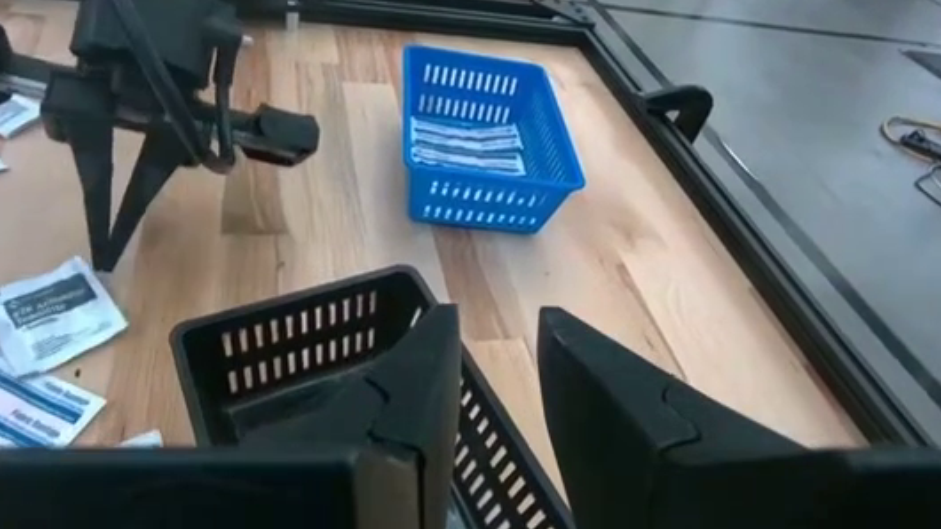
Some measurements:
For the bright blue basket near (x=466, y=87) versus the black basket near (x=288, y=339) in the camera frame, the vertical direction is up.
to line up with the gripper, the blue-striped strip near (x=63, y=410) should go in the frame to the right.
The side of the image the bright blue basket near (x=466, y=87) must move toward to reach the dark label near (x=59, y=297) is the left.
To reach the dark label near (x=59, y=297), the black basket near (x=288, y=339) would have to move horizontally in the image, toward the left.
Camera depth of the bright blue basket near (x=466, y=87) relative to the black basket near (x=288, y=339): farther.
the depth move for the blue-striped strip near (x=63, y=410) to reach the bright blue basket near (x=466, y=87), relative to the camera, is farther
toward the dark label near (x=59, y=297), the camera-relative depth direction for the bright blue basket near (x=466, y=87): closer
